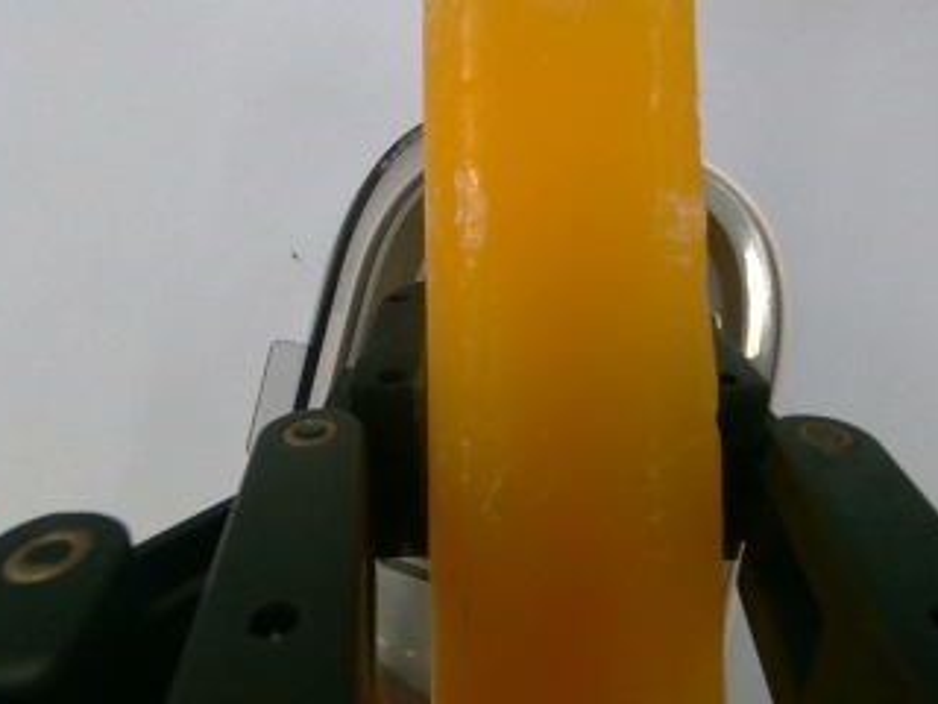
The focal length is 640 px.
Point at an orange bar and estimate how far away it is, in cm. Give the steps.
Pixel: (573, 388)
Opposite edges: (428, 353), (709, 350)
Span in pixels = √((709 - 428)² + (353 - 350)²) = 281 px
True span ≈ 3.4 cm
Distance = focal length · true span / span in pixels = 640 · 3.4 / 281 = 7.7 cm
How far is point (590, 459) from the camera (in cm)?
7.3
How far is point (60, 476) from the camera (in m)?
0.167
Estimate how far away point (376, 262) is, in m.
0.125
